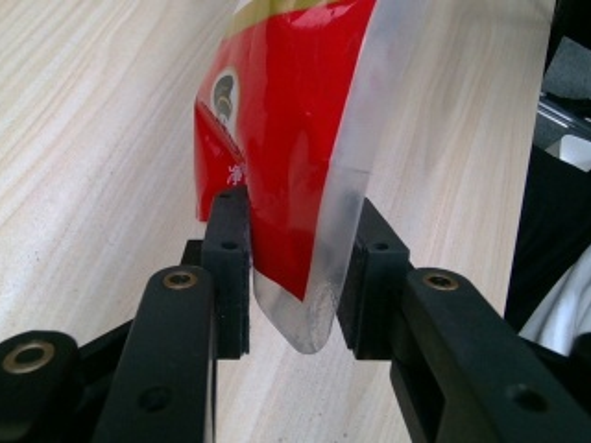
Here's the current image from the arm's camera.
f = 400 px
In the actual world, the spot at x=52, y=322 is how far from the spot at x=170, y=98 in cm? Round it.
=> Approximately 13 cm.
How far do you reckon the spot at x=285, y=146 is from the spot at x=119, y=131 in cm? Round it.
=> Estimated: 16 cm.
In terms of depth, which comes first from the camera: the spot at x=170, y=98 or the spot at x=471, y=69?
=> The spot at x=170, y=98 sits closer.
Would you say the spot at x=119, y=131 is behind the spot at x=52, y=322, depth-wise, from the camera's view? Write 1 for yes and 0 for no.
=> 1
